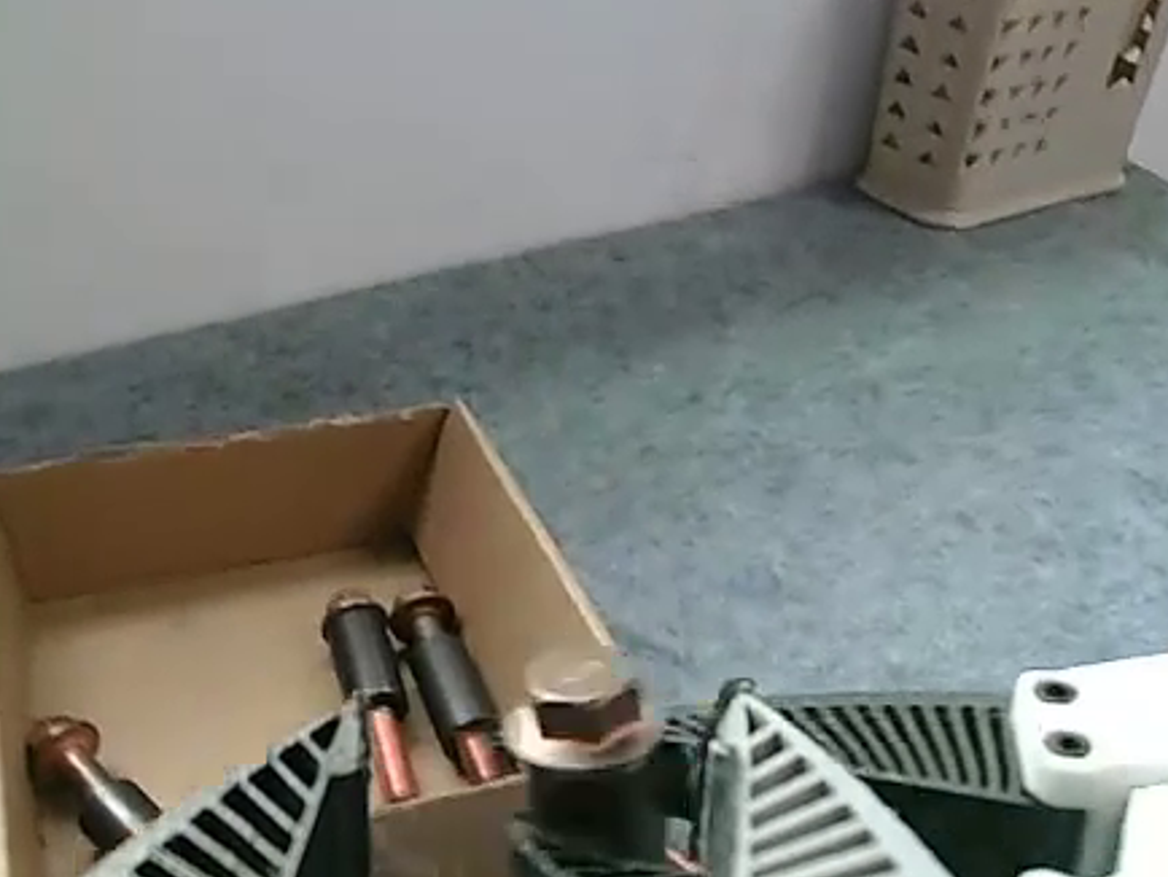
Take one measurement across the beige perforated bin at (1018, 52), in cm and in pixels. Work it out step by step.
Physical size ≈ 14.5 cm
Opposite edges: (889, 28), (1150, 80)
Size in the image = √((1150 - 889)² + (80 - 28)²) = 266 px
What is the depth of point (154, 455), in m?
0.370
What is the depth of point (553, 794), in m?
0.154
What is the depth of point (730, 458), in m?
0.464
